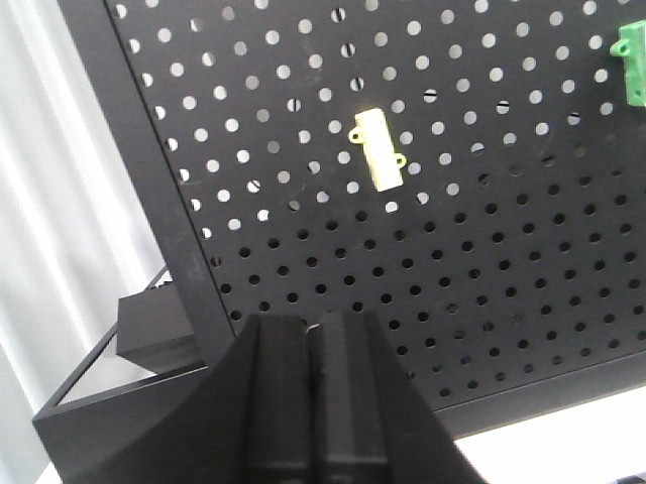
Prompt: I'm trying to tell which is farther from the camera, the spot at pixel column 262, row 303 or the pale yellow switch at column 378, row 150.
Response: the spot at pixel column 262, row 303

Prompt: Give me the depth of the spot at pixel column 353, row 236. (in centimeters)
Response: 25.4 cm

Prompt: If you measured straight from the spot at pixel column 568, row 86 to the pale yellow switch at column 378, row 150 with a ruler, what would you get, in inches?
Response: 3.8 in

